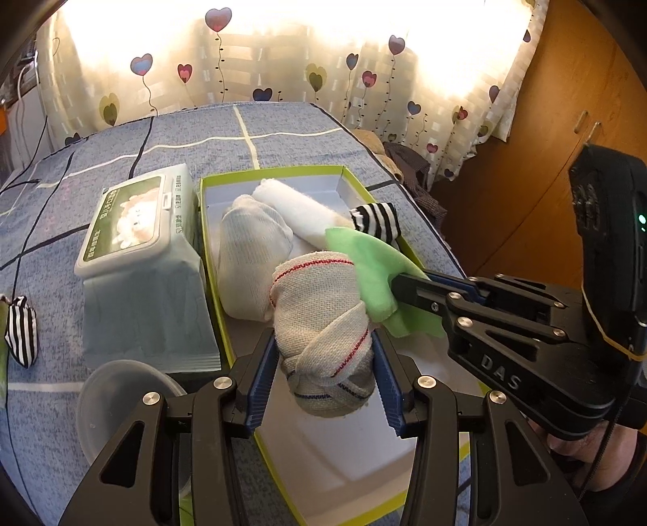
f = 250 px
Q1. What vertical direction in the picture is the green-rimmed box at pixel 344,470 from the knotted cream cloth at pixel 322,331, up or down?
A1. Down

Q2. Is the width of the knotted cream cloth at pixel 322,331 larger than 100 millimeters? Answer yes or no.
A2. No

